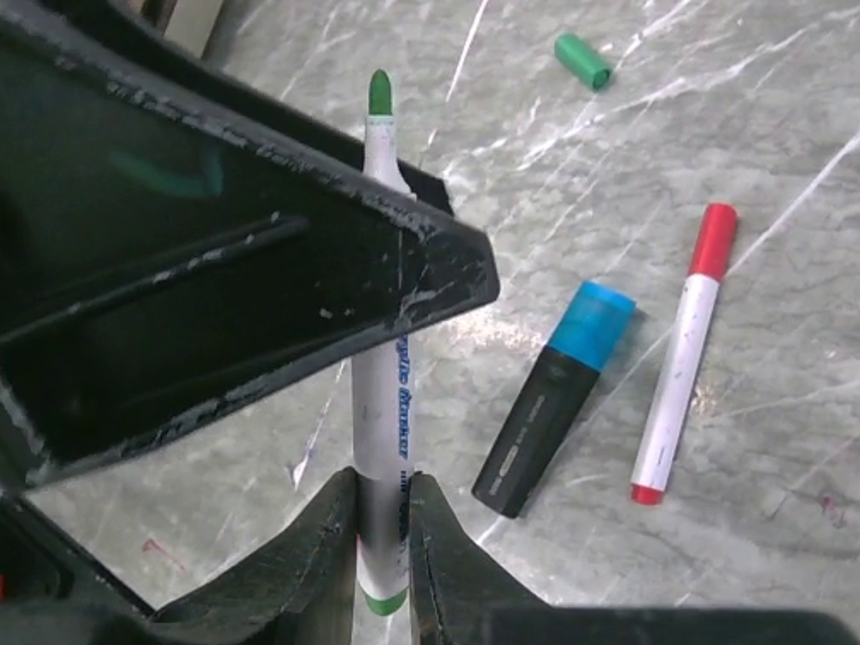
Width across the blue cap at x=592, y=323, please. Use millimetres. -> 25 mm.
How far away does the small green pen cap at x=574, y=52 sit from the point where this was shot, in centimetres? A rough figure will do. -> 31 cm.
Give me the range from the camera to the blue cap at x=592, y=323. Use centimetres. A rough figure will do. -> 28 cm.
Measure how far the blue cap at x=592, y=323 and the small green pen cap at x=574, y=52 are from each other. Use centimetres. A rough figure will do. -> 13 cm.
